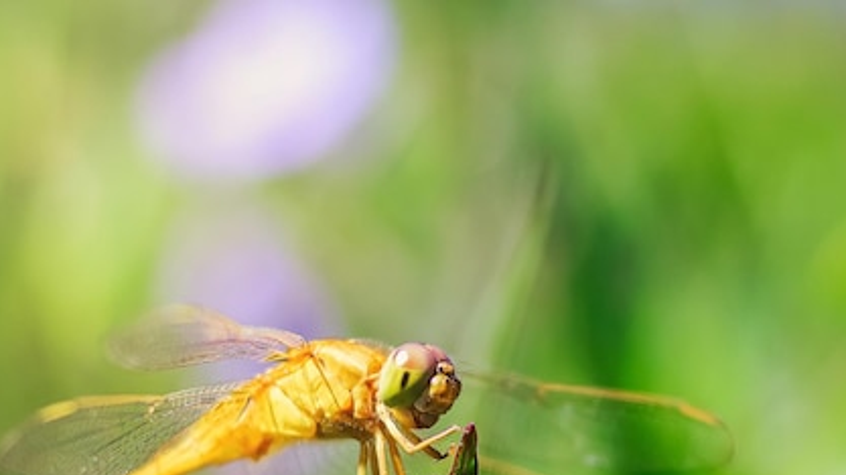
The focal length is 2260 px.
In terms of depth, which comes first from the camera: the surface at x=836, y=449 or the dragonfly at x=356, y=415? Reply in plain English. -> Looks like the dragonfly at x=356, y=415.
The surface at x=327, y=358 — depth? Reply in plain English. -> Maybe 7.0 in.
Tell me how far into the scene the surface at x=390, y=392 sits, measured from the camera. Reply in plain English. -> 6.7 in.
